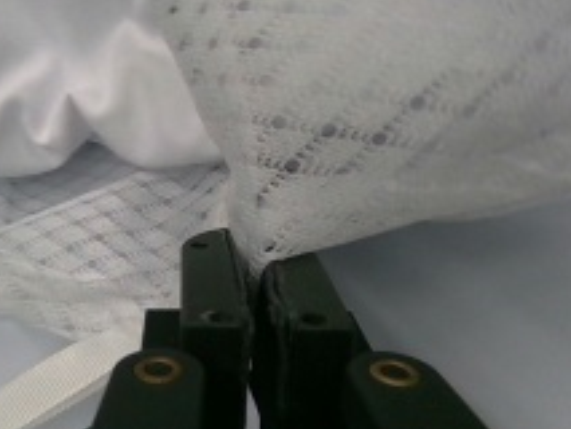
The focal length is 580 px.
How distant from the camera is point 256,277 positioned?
3.75 inches

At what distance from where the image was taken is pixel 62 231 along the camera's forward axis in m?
0.136

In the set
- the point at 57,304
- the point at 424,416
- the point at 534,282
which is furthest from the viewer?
the point at 534,282

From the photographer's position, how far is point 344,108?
10.9cm

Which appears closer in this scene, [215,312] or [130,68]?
[215,312]

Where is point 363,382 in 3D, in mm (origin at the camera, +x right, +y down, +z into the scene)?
(8, 19, 68)

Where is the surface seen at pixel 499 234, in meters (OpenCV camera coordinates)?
(0.050, 0.005, 0.151)

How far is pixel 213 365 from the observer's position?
0.242 ft

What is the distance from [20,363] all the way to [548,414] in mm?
117

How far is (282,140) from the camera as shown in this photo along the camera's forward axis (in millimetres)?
104

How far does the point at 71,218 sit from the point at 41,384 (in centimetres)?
4.4

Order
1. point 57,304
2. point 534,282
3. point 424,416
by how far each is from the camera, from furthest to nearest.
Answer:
point 534,282, point 57,304, point 424,416

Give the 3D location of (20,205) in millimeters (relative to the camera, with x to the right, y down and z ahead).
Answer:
(-79, -3, 164)

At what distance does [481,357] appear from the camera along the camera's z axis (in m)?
0.136

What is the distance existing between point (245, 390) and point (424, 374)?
0.072 ft

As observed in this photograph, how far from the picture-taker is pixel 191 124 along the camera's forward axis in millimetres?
134

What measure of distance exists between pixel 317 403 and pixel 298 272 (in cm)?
2.2

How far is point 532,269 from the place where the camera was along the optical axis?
147mm

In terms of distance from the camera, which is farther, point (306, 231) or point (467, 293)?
point (467, 293)

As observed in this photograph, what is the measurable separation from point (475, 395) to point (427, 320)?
0.064ft

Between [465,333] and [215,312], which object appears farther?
[465,333]

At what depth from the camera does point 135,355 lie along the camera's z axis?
0.225 ft

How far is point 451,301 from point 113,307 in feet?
0.259
